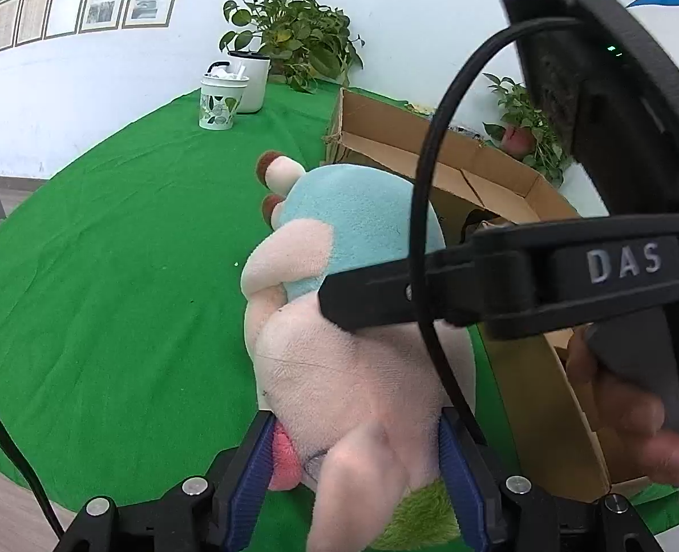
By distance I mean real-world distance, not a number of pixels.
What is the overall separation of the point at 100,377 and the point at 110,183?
0.925 ft

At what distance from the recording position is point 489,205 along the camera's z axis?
66.8 centimetres

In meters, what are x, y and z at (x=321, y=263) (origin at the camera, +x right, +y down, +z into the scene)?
(-0.006, -0.004, 0.117)

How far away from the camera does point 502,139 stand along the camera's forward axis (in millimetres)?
1470

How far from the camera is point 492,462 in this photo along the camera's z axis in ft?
0.26

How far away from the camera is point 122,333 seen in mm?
231

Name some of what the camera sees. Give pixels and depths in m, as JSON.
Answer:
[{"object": "pink plush pig", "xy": [351, 341], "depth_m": 0.107}]

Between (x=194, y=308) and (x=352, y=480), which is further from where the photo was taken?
(x=194, y=308)

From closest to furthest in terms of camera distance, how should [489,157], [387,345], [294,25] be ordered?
[387,345], [489,157], [294,25]

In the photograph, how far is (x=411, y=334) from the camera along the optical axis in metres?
0.11

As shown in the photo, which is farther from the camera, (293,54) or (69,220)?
(293,54)

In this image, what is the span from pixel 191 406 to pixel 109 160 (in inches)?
15.87

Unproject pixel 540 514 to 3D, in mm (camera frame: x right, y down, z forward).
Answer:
(44, 51, 54)

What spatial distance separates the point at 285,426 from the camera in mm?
106

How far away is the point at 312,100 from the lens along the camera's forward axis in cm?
94.4

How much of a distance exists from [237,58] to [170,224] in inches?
18.27

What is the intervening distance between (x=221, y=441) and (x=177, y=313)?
0.11m

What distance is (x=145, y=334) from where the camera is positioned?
0.780 ft
